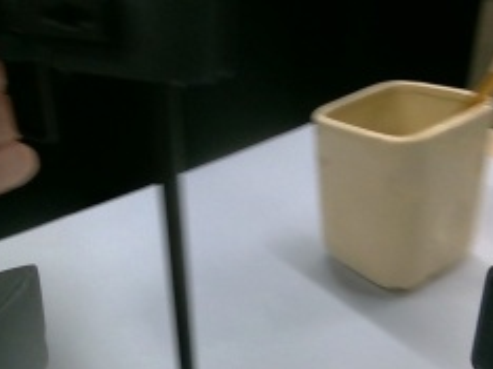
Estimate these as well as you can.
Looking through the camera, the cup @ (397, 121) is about 32 cm away.
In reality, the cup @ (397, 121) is 10 cm wide.
